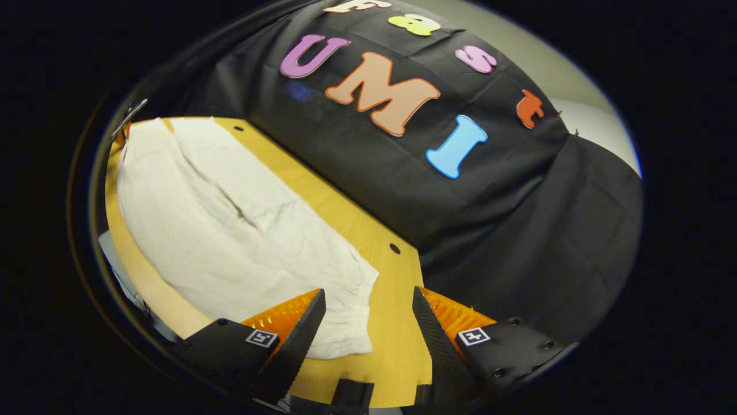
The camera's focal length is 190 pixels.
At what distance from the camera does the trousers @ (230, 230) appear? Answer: approximately 25.0 centimeters
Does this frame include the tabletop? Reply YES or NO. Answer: YES
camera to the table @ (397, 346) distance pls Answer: approximately 29.2 centimeters
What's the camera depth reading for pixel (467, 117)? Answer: approximately 59.0 centimeters
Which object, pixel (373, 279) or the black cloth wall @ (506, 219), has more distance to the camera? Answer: the black cloth wall @ (506, 219)
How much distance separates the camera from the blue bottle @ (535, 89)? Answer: not in frame
